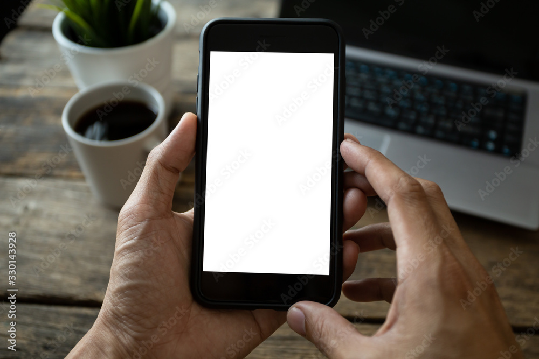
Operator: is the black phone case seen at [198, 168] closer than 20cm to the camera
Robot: no
